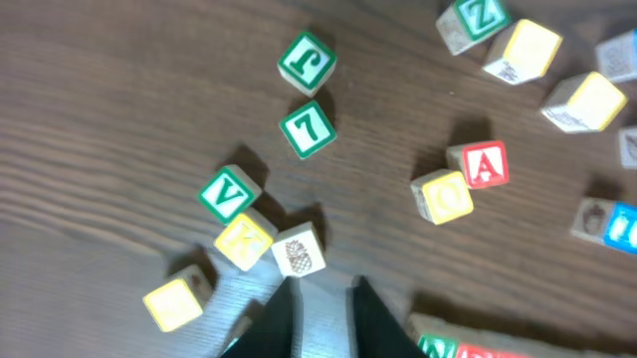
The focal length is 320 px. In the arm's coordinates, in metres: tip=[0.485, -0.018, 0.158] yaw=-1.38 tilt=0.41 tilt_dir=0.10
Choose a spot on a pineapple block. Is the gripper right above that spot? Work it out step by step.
Pineapple block: pixel (297, 249)
Where the gripper would land: (311, 213)
Gap right in the picture ~ -0.010 m
Gap up in the picture ~ -0.020 m
Picture right, in the arm's axes = (cos(yaw), sin(yaw)) = (cos(-1.38), sin(-1.38)) = (0.190, -0.982)
Picture up, in the arm's axes = (-sin(yaw), cos(yaw)) = (0.982, 0.190)
Move = gap right * picture right + gap up * picture up = -0.010 * (0.190, -0.982) + (-0.020) * (0.982, 0.190) = (-0.022, 0.006) m
New position = tip + move = (0.485, -0.018) + (-0.022, 0.006) = (0.463, -0.012) m
Length of the move = sqrt((-0.022)**2 + 0.006**2) = 0.023 m
Lined up (within 0.02 m)? 0.023 >= 0.02, so no
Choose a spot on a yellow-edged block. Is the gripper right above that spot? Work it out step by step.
Yellow-edged block: pixel (246, 238)
Where the gripper would land: (311, 213)
Gap right in the picture ~ -0.045 m
Gap up in the picture ~ -0.014 m
Picture right, in the arm's axes = (cos(yaw), sin(yaw)) = (cos(-1.38), sin(-1.38)) = (0.190, -0.982)
Picture up, in the arm's axes = (-sin(yaw), cos(yaw)) = (0.982, 0.190)
Move = gap right * picture right + gap up * picture up = -0.045 * (0.190, -0.982) + (-0.014) * (0.982, 0.190) = (-0.022, 0.042) m
New position = tip + move = (0.485, -0.018) + (-0.022, 0.042) = (0.463, 0.024) m
Length of the move = sqrt((-0.022)**2 + 0.042**2) = 0.047 m
Lined up (within 0.02 m)? 0.047 >= 0.02, so no
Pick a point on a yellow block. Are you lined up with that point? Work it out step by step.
Yellow block: pixel (445, 190)
Where the gripper would land: (311, 213)
Gap right in the picture ~ 0.092 m
Gap up in the picture ~ 0.022 m
Picture right, in the arm's axes = (cos(yaw), sin(yaw)) = (cos(-1.38), sin(-1.38)) = (0.190, -0.982)
Picture up, in the arm's axes = (-sin(yaw), cos(yaw)) = (0.982, 0.190)
Move = gap right * picture right + gap up * picture up = 0.092 * (0.190, -0.982) + 0.022 * (0.982, 0.190) = (0.039, -0.086) m
New position = tip + move = (0.485, -0.018) + (0.039, -0.086) = (0.524, -0.104) m
Length of the move = sqrt(0.039**2 + (-0.086)**2) = 0.094 m
Lined up (within 0.02 m)? 0.094 >= 0.02, so no
